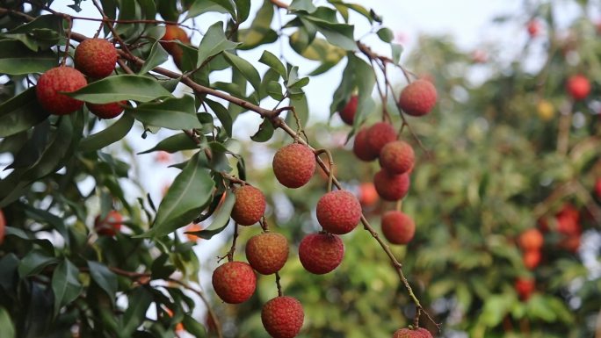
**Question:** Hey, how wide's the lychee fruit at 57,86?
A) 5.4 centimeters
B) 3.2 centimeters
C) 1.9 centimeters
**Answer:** B)

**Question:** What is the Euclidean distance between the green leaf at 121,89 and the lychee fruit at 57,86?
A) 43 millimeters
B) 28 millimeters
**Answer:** A)

